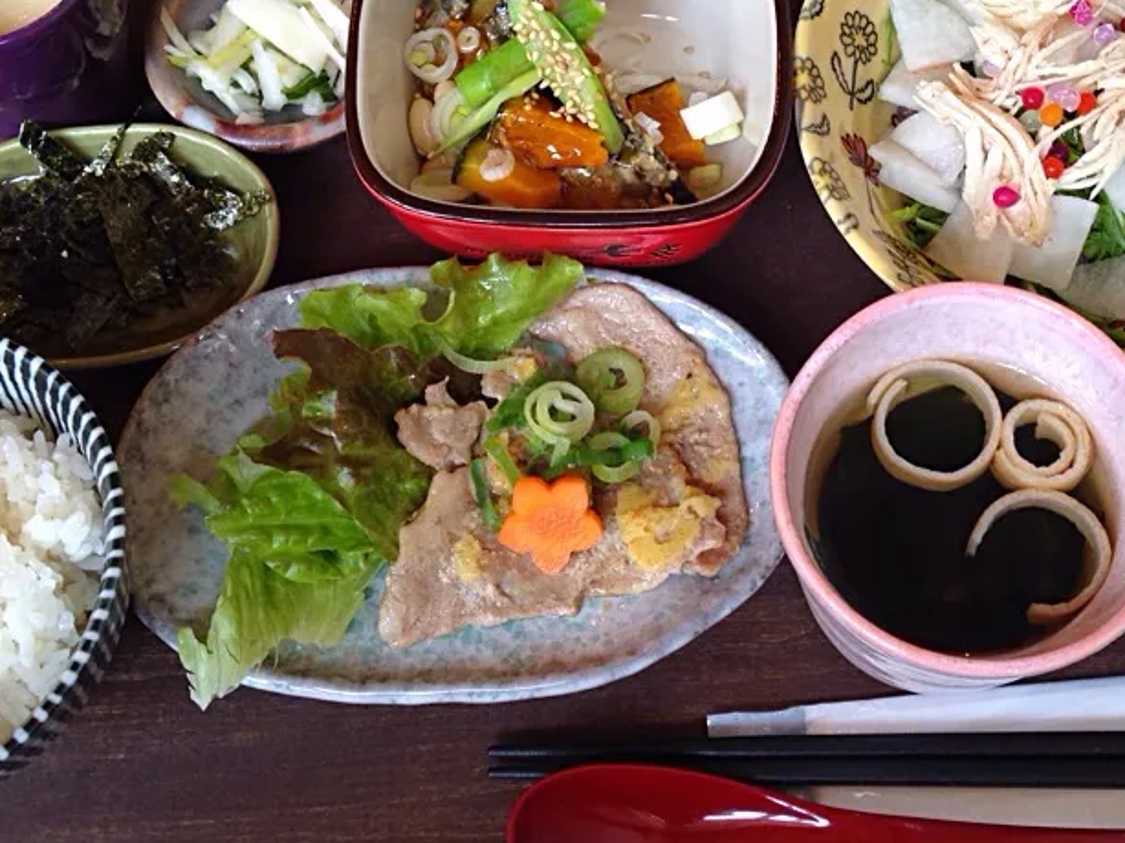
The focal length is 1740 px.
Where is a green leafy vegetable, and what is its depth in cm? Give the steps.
Position in the image: (341, 457)
Opposite edges: (191, 691), (491, 259)
Apparent size = sqrt((491 - 191)^2 + (691 - 259)^2) = 526 px
Actual size ≈ 13.3 cm
Distance = focal length * actual size / apparent size = 1740 * 13.3 / 526 = 44.0 cm
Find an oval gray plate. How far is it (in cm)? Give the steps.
Position in the image: (464, 655)
Opposite edges: (129, 495), (777, 561)
Apparent size = sqrt((777 - 129)^2 + (561 - 495)^2) = 651 px
Actual size ≈ 16.5 cm
Distance = focal length * actual size / apparent size = 1740 * 16.5 / 651 = 44.1 cm
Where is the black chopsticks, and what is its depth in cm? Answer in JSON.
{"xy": [1032, 757], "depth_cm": 42.3}
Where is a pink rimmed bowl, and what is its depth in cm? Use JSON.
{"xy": [1017, 369], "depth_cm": 42.4}
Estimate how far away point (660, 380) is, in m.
0.462
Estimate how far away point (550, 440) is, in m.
0.446
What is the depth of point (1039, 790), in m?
0.425
